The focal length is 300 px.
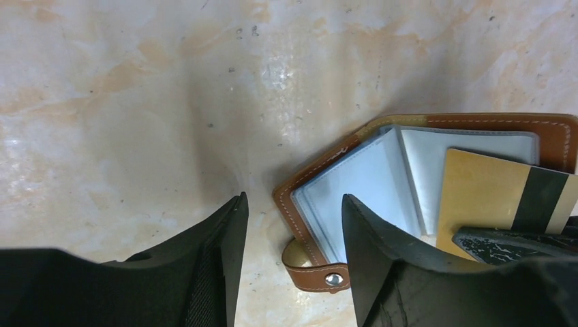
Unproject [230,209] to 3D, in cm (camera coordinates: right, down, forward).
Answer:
(-2.6, 1.8, 11.9)

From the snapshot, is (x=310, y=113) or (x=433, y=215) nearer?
(x=310, y=113)

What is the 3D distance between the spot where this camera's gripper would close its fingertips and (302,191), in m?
0.010

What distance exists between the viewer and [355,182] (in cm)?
16.5

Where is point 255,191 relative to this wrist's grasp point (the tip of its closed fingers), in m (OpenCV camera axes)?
(-0.020, -0.005, 0.006)

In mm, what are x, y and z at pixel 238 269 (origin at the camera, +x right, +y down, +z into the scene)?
(-24, 45, 125)

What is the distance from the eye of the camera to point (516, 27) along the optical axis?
0.604ft

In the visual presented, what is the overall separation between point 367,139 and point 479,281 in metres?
0.126

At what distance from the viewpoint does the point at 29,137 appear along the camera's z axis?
10.9 centimetres

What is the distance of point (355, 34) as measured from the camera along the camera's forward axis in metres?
0.144

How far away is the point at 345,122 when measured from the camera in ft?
0.528

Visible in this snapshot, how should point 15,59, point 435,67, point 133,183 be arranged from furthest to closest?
point 435,67
point 133,183
point 15,59

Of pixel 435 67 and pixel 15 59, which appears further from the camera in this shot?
pixel 435 67

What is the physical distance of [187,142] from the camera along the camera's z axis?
0.132 metres

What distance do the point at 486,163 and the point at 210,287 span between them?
0.137 meters

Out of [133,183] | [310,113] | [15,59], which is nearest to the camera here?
[15,59]

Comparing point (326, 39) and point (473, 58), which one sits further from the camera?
point (473, 58)

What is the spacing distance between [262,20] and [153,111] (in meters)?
0.060

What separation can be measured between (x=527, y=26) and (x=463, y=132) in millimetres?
108

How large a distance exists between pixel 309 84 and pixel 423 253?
9.6 cm

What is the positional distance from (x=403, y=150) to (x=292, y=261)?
90 millimetres

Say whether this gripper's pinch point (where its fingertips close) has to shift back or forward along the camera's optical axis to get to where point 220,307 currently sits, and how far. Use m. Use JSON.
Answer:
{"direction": "back", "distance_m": 0.053}

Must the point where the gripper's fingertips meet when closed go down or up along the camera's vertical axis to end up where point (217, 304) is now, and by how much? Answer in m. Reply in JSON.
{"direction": "down", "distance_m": 0.026}

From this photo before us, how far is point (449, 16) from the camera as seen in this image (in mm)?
161

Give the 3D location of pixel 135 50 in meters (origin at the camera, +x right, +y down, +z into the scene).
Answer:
(-0.060, -0.043, 0.111)

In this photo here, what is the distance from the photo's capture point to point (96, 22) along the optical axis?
0.340 ft

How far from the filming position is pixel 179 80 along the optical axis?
12.1 centimetres
